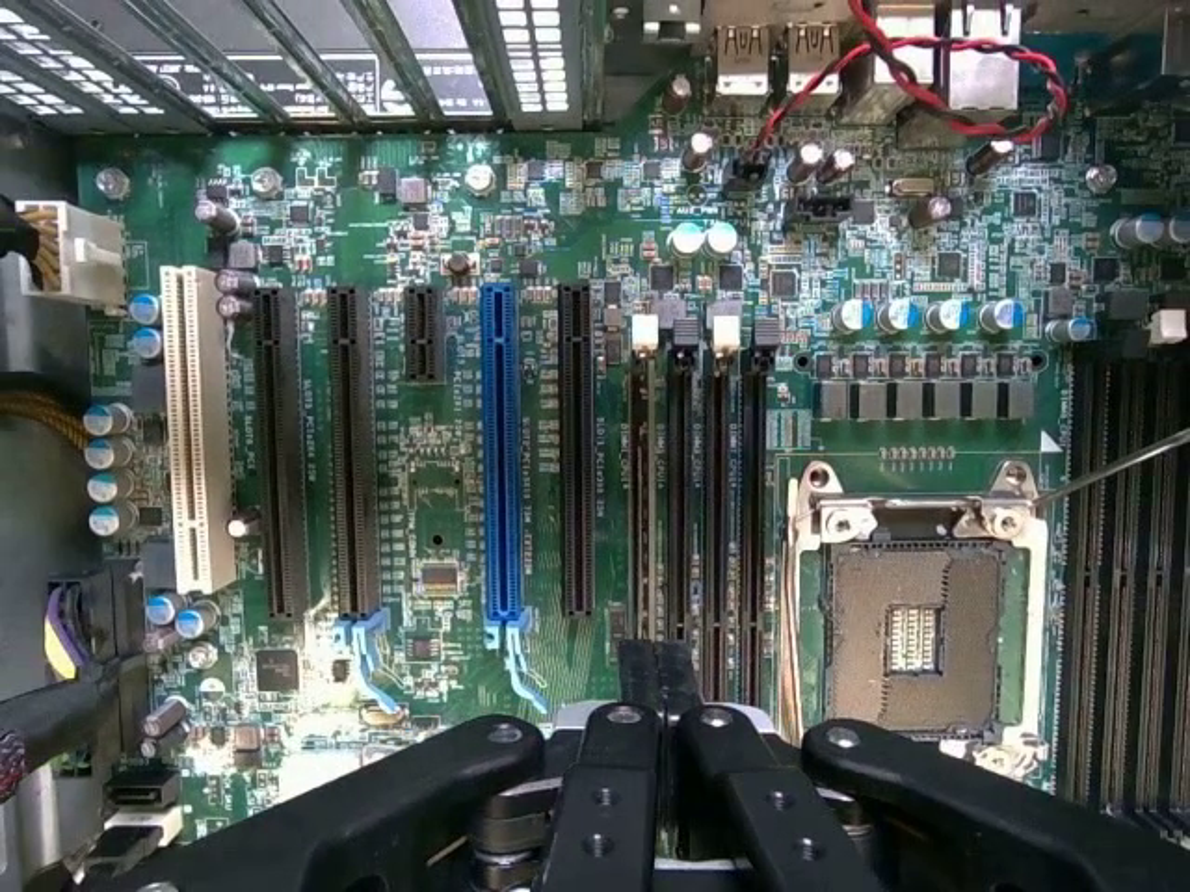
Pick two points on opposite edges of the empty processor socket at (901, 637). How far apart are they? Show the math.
True size ≈ 4.8 cm
Edges: (830, 634), (995, 641)
Apparent size = sqrt((995 - 830)^2 + (641 - 634)^2) = 165 px
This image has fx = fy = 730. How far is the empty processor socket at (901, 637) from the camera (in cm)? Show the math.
Depth = focal length * true size / apparent size = 730 * 4.8 / 165 = 21.2 cm
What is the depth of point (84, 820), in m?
0.20
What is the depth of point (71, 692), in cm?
15.1
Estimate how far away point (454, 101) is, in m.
0.19
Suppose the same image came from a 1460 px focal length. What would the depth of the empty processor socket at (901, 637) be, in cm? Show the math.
Depth = focal length * true size / apparent size = 1460 * 4.8 / 165 = 42.5 cm
